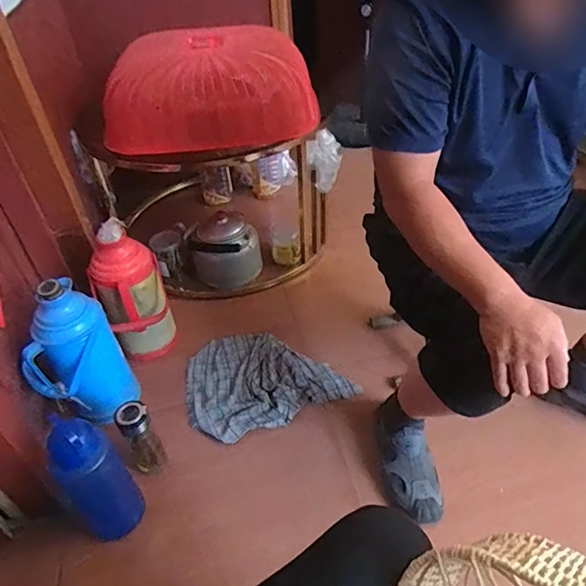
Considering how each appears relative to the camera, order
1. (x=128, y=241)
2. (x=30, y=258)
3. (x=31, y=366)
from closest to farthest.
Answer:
(x=31, y=366)
(x=128, y=241)
(x=30, y=258)

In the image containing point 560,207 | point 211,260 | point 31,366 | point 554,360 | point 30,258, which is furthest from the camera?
point 211,260

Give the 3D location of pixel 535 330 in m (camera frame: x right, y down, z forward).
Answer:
(0.317, 0.049, 0.621)

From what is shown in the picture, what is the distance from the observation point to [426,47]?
0.663 meters

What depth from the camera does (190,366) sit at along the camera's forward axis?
1.224 m

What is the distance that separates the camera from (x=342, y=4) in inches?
73.56

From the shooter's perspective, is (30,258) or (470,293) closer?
(470,293)

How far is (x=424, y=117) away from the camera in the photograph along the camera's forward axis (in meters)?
0.707

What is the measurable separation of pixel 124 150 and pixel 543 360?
1084mm

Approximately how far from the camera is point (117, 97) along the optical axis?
114.2cm

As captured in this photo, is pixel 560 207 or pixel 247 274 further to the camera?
pixel 247 274

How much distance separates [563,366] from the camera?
636 millimetres

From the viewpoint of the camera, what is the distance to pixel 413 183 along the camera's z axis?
0.692m

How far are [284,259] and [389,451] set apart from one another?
701mm

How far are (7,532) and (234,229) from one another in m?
0.894

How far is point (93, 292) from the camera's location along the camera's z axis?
41.70 inches

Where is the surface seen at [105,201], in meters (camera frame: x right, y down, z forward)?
(-0.543, -0.264, 1.378)

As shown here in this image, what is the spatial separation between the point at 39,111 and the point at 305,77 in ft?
2.235

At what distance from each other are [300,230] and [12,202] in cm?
75.5

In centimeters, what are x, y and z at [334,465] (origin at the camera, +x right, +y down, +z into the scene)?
(8.9, 36.8, 101.6)

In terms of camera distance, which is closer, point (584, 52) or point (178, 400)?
point (584, 52)

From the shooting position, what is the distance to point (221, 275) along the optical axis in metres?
1.431

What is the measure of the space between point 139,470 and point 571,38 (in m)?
1.101
